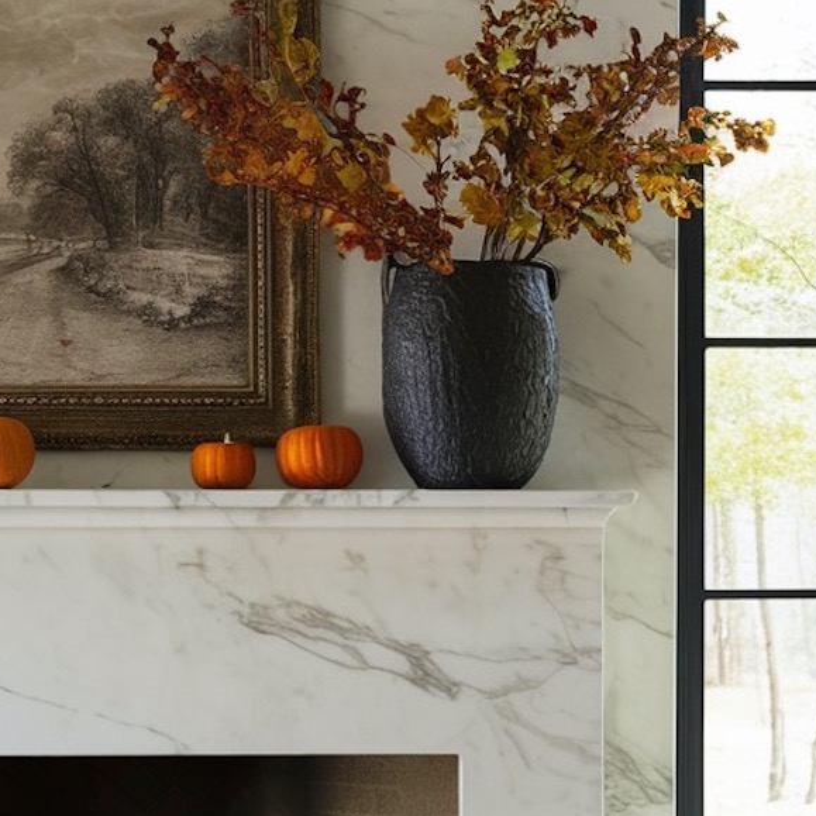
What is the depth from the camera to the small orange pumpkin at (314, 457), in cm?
335.4
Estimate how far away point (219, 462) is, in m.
3.354
